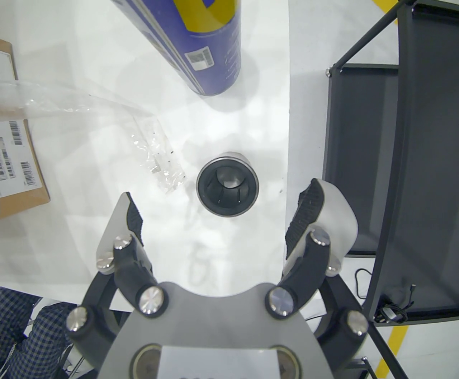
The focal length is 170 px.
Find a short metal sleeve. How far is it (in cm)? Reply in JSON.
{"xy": [227, 188], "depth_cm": 15.1}
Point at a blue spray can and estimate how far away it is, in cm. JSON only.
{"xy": [201, 43], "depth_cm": 9.3}
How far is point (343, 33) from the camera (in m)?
0.669
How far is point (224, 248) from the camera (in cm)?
23.1
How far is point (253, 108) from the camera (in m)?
0.186
